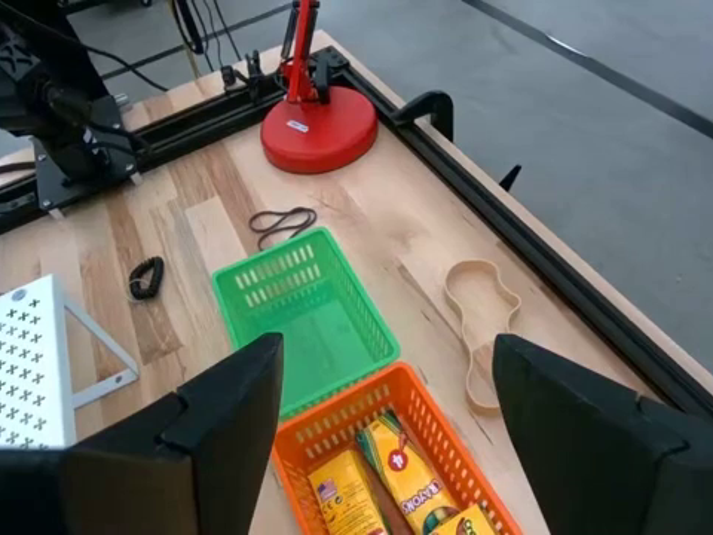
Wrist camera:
Find out if the orange tray located at (386,467) is farther than 60 centimeters from the camera
(Y/N)
Answer:
N
How far is the spot at (593,109) from me, looking through this camera? A rough figure will do. Answer in a sentence.
Answer:
From where the picture was taken, the spot at (593,109) is about 194 centimeters away.
Tell me the distance from the viewpoint to the spot at (333,294). A rough figure will do. Answer in a sentence.
Answer:
The camera is separated from the spot at (333,294) by 46 centimeters.
Which is at a greater distance from the camera, the spot at (640,24) or the spot at (187,303)? Answer in a sentence.
Answer:
Of the two, the spot at (640,24) and the spot at (187,303), the farther is the spot at (640,24).
Based on this photo, what's the distance between the spot at (516,497) and the orange tray located at (386,467)? A rough figure will do. Answer in a sentence.
Answer:
Between the spot at (516,497) and the orange tray located at (386,467), the distance is 9 centimeters.
